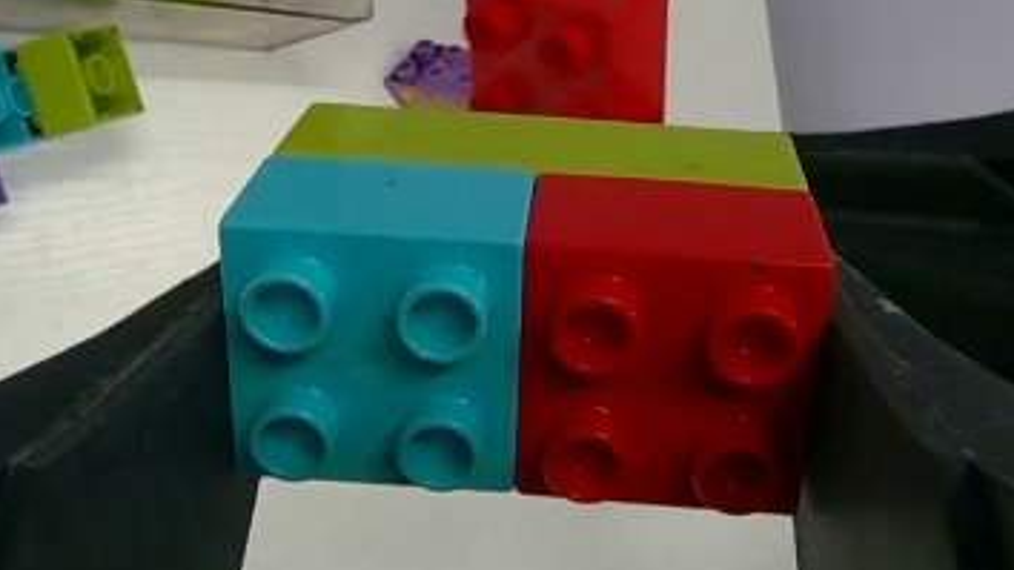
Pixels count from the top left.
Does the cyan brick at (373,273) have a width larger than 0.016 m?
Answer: Yep
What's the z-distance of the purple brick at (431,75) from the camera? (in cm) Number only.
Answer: 50.7
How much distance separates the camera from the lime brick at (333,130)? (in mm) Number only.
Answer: 132
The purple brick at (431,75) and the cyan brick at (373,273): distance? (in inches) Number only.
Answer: 15.7
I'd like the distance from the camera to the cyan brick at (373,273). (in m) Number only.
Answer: 0.111
